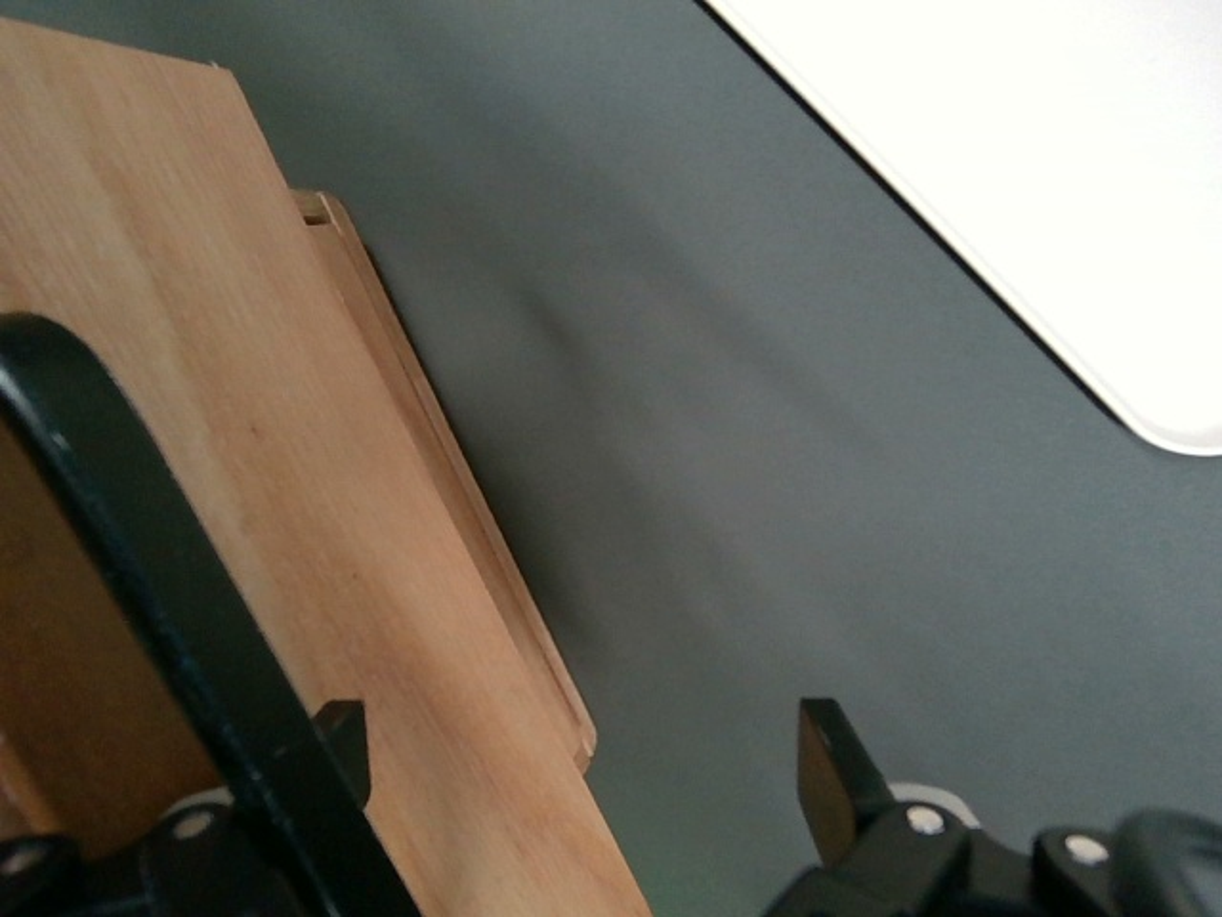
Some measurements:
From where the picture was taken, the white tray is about 27.7 cm away.
